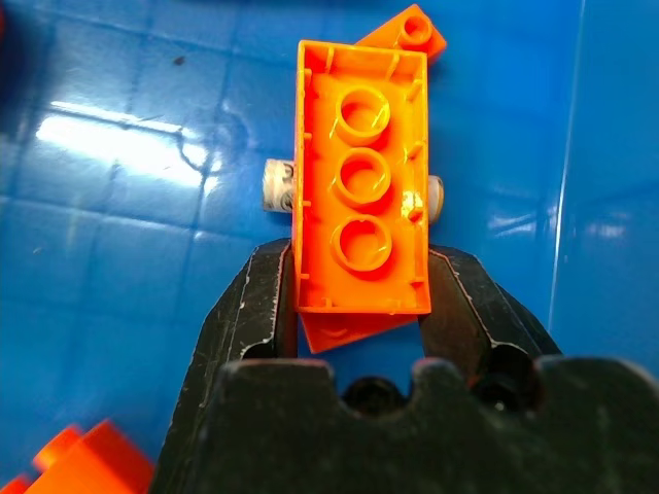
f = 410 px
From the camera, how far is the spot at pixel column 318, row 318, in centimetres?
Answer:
approx. 9.9 cm
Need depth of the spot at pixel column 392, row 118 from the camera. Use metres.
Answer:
approx. 0.104 m
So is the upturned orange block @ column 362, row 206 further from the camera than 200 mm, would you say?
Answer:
no
